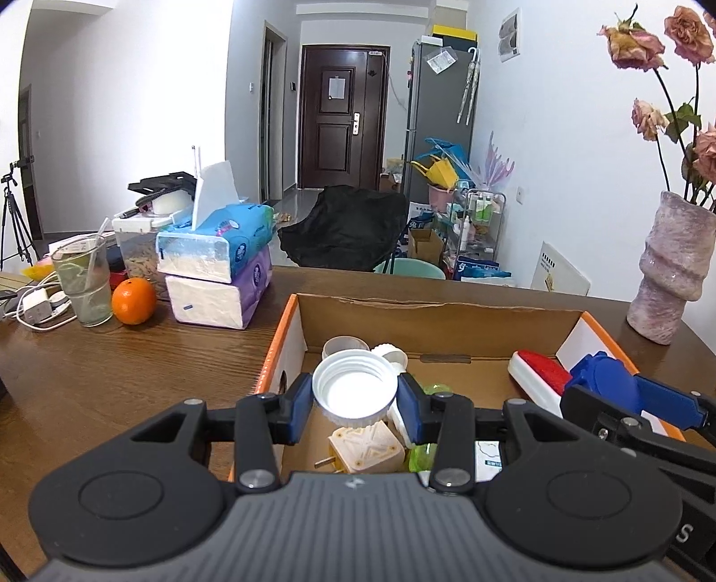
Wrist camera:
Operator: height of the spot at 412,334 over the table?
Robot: It's 3.3 cm up.
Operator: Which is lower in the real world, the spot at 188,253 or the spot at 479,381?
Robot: It's the spot at 479,381.
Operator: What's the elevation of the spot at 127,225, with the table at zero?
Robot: It's 11.7 cm up.
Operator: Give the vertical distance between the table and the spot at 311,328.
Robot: Its height is 3.3 cm.
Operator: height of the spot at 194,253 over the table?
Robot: Its height is 9.8 cm.
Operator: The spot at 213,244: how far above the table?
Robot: Its height is 10.9 cm.
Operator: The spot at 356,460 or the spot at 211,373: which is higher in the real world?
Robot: The spot at 356,460 is higher.
